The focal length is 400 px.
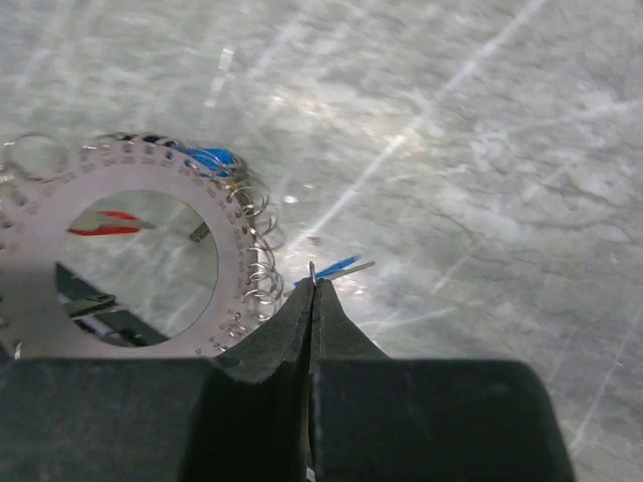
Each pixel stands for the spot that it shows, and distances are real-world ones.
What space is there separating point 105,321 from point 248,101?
211mm

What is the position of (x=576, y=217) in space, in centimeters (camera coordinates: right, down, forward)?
(12.8, -1.1, 20.2)

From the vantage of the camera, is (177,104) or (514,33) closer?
(514,33)

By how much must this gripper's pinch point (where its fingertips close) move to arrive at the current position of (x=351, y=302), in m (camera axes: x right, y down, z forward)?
(0.019, 0.021, 0.096)

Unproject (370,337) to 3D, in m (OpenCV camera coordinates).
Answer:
(0.025, 0.060, 0.242)

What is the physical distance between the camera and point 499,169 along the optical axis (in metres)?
0.214

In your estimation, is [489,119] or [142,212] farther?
[142,212]

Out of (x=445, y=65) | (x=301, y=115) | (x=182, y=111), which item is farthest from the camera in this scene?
(x=182, y=111)

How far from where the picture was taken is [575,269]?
203 mm

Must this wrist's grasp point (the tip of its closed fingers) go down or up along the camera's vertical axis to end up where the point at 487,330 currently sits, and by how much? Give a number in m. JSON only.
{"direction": "down", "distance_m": 0.032}

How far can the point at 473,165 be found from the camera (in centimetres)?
21.8

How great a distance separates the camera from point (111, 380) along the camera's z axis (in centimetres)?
3.3

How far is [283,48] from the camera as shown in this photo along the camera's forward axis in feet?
0.839

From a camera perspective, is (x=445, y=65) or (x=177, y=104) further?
(x=177, y=104)

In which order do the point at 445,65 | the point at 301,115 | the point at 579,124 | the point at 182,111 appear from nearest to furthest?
the point at 579,124, the point at 445,65, the point at 301,115, the point at 182,111

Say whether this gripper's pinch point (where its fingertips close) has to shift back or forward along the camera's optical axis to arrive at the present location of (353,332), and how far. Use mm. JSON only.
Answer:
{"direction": "back", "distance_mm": 57}

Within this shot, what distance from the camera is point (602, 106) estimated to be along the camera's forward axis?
19.7 cm

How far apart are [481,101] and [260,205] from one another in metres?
0.148

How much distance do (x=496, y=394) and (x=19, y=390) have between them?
3.9cm

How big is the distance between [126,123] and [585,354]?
1.121 ft

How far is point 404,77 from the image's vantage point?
230 mm

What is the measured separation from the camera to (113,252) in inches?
12.25

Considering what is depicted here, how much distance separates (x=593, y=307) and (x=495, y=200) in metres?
0.073

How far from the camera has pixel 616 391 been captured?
198mm

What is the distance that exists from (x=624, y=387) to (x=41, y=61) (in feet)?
1.556

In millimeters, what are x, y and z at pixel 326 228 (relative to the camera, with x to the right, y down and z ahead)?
(-2, -7, 249)

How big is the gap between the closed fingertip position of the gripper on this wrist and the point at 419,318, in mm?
104
